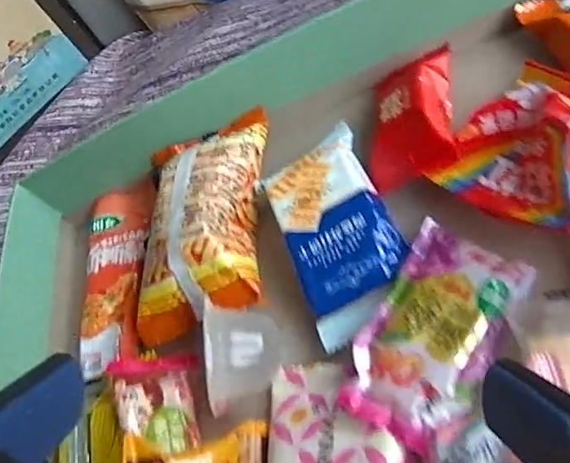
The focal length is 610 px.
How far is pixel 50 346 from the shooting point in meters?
0.322

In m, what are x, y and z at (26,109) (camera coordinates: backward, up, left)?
(-0.473, 0.099, 0.213)

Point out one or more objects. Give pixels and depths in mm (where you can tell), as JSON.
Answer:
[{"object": "open green box", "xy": [300, 54], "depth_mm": 298}, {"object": "candy packet", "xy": [158, 402], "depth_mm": 256}, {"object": "clear jelly cup", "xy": [238, 352]}]

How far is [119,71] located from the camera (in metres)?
0.464

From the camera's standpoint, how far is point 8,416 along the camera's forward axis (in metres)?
0.095

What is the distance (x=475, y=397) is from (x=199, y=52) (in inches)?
11.89

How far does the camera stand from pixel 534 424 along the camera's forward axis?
101 mm

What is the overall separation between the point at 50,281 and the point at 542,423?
302 mm

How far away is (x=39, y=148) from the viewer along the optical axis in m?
0.441

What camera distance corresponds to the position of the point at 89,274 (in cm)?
32.7

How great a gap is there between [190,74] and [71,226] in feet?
0.426

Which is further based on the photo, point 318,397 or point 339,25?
point 339,25

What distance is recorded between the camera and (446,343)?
0.720 ft

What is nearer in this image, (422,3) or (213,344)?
(213,344)

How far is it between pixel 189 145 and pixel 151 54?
15.5cm

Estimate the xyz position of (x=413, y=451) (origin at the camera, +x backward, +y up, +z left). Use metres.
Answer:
(-0.211, -0.080, -0.046)

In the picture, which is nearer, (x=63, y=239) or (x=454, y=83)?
(x=454, y=83)

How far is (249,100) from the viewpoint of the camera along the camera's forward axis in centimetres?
31.9
